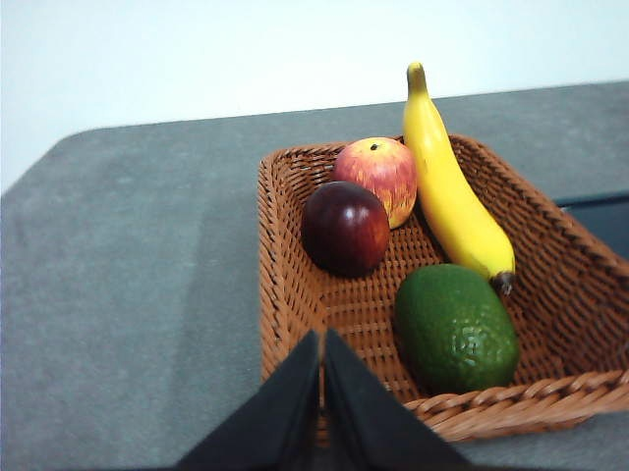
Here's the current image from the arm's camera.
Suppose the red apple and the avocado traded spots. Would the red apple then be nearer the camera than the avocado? yes
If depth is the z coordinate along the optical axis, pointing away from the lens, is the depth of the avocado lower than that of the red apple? yes
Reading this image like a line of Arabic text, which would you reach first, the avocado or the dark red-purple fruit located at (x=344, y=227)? the avocado
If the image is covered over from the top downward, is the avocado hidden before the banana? no
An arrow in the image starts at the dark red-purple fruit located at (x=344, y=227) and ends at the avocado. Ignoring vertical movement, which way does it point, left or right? right
